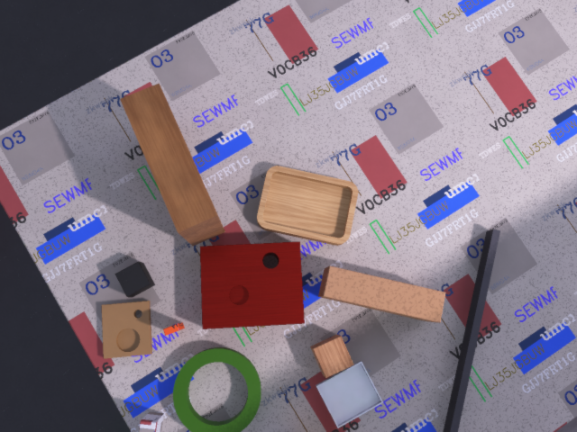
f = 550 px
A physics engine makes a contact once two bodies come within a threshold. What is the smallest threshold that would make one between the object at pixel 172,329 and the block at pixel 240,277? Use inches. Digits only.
1.0
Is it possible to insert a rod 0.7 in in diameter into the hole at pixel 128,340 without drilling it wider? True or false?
True.
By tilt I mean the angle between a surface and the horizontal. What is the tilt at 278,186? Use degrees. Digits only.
0
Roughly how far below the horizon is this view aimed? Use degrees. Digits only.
80
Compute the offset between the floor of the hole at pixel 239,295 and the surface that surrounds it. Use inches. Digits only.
0.3
